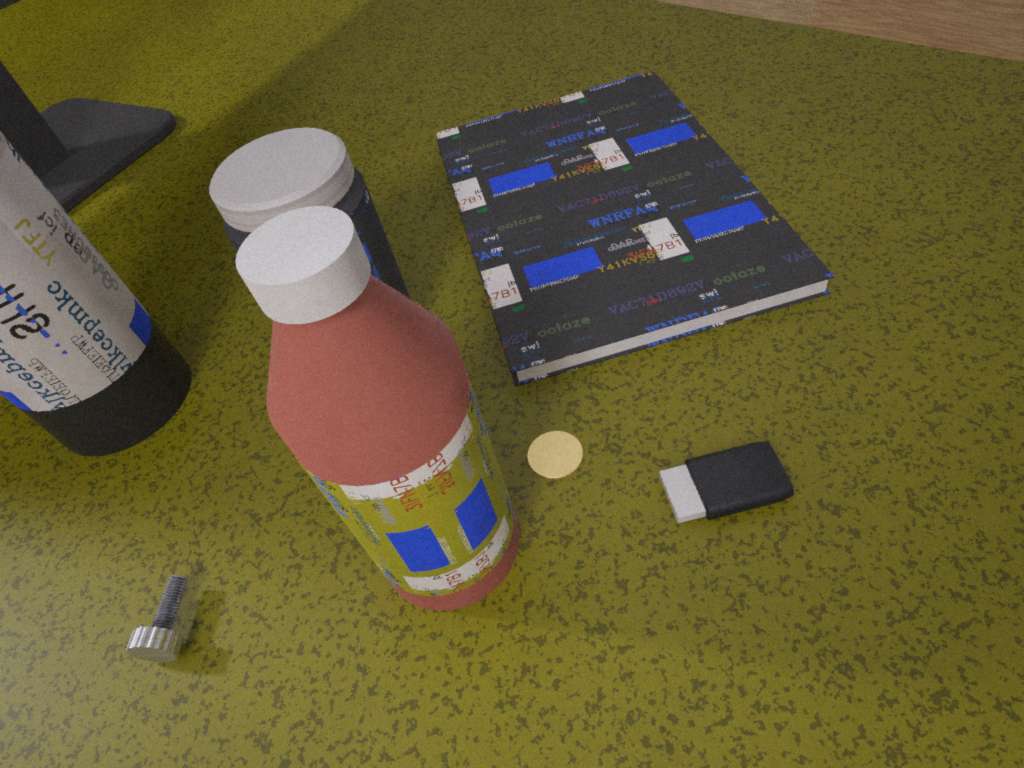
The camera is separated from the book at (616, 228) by 38.3 cm.
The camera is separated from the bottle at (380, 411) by 18.1 cm.
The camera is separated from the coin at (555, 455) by 30.5 cm.
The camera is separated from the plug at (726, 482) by 27.4 cm.
